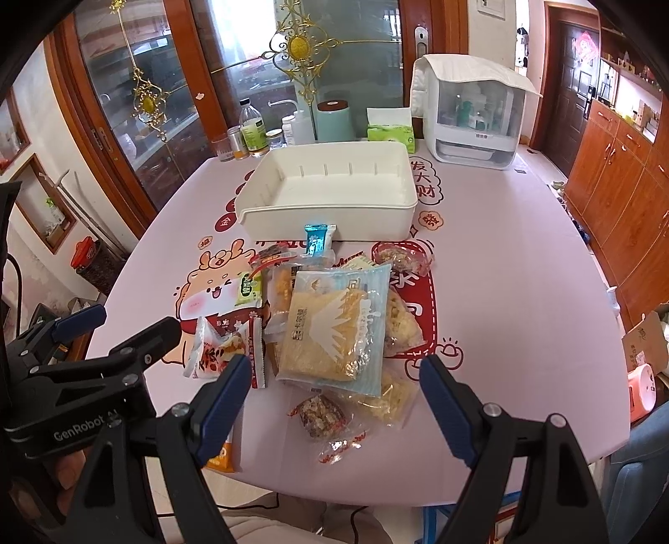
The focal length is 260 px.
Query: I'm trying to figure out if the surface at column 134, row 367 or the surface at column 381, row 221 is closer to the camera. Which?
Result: surface at column 134, row 367
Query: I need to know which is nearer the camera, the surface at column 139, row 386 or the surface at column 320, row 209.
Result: surface at column 139, row 386
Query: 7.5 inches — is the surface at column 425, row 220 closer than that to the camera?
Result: no
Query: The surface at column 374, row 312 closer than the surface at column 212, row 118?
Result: yes
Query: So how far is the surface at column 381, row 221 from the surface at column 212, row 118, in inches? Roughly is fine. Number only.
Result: 29
